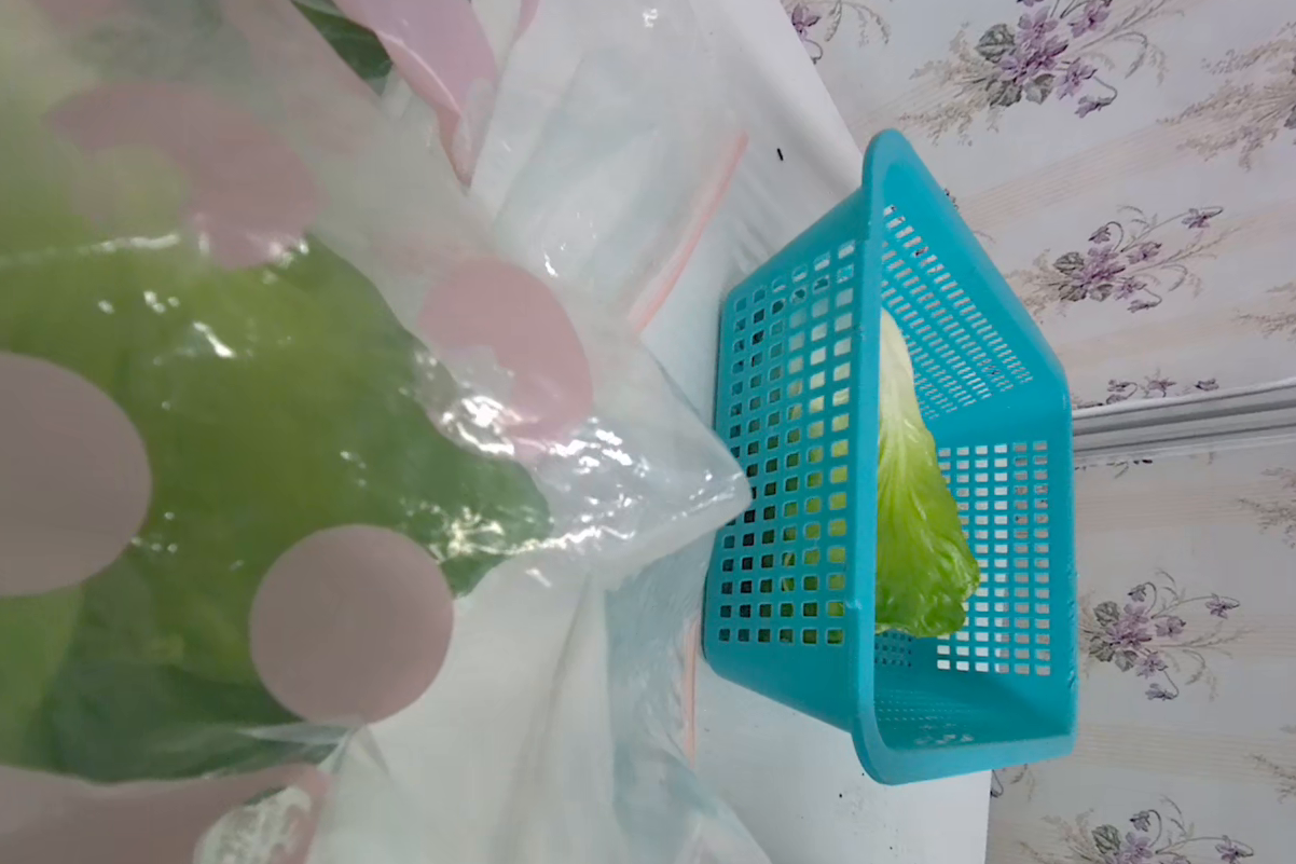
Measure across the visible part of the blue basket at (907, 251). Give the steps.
Actual size ≈ 25.2 cm
Edges: (884, 133), (892, 783)
Apparent size = √((892 - 884)² + (783 - 133)²) = 650 px
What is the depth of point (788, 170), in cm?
45.6
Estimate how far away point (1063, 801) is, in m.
0.724
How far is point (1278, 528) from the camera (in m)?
0.696
